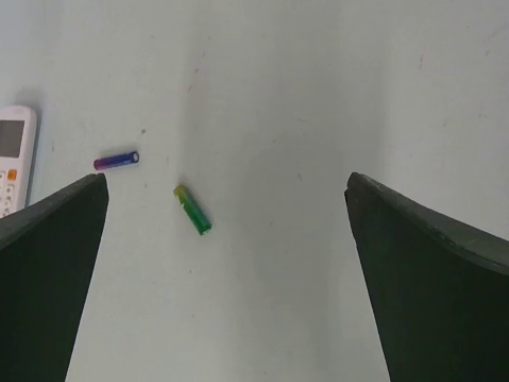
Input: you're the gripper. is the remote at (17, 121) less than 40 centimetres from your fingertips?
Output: yes
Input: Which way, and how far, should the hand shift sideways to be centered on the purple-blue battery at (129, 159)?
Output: 8.5 centimetres left
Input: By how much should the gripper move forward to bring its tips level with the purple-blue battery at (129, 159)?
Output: approximately 13.1 centimetres
